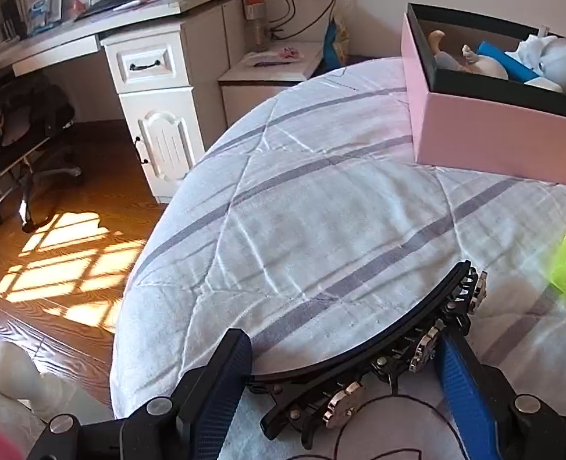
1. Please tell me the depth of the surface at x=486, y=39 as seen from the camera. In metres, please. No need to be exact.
0.31 metres
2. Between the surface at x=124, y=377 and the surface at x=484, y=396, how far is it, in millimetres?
123 millimetres
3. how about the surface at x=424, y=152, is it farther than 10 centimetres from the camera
Yep
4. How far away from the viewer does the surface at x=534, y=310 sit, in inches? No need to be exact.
5 inches
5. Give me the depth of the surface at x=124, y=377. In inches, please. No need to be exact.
5 inches
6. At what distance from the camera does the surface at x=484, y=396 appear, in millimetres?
68 millimetres
